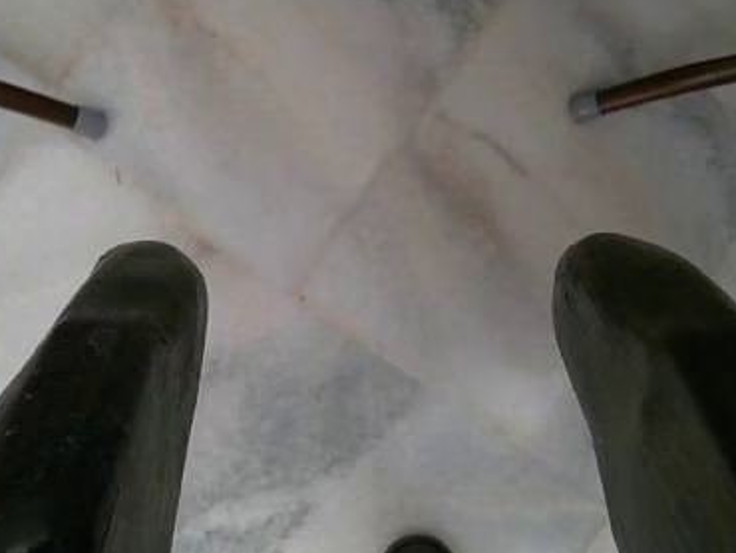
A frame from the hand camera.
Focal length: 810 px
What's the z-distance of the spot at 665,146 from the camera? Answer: 712 millimeters
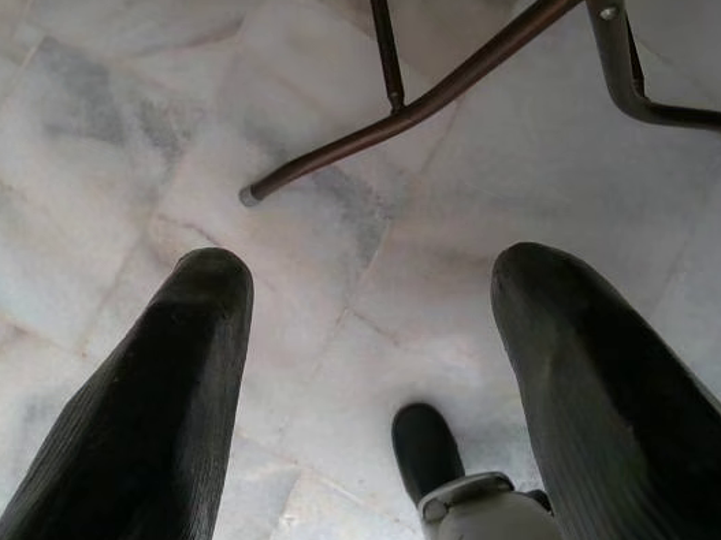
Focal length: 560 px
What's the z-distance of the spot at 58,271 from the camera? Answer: 706 millimeters
